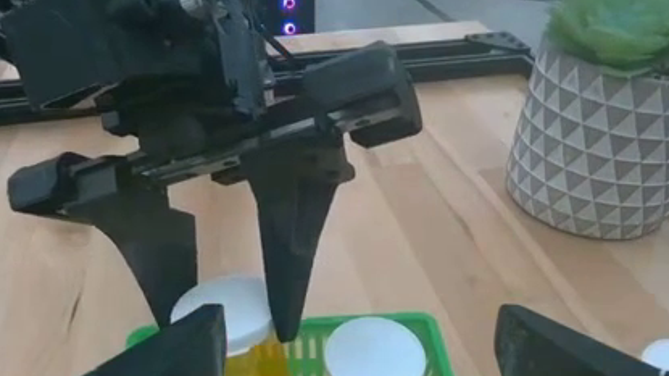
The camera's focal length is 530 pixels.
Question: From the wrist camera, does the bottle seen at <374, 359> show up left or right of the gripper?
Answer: right

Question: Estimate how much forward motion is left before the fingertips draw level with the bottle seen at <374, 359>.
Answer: approx. 4.0 inches

